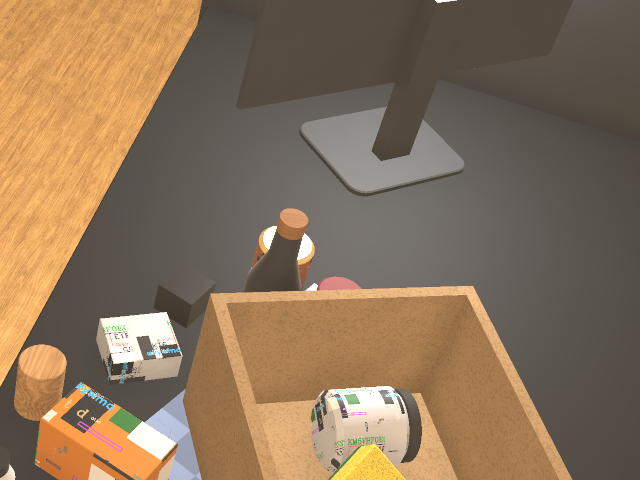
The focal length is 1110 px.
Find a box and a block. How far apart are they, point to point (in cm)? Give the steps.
Box: pixel (138, 348), depth: about 122.2 cm
Block: pixel (184, 295), depth: about 129.5 cm
Gap across the image: about 6.9 cm
Depth gap = 129.5 - 122.2 = 7.3 cm
Distance = sqrt(gap across the image^2 + depth gap^2) = sqrt(6.9^2 + 7.3^2) = 10.0 cm
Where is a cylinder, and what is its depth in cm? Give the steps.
Position in the image: (39, 381)
Edges: (35, 420), (44, 345)
Apparent size = sqrt((44 - 35)^2 + (420 - 345)^2) = 76 px
True size: about 8.1 cm
Distance from the camera = focal length * true size / apparent size = 1110 * 8.1 / 76 = 118.3 cm
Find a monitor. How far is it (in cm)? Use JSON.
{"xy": [381, 54], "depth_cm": 151.8}
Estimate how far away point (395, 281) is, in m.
1.466
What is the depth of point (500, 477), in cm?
115.3
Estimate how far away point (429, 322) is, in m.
1.232
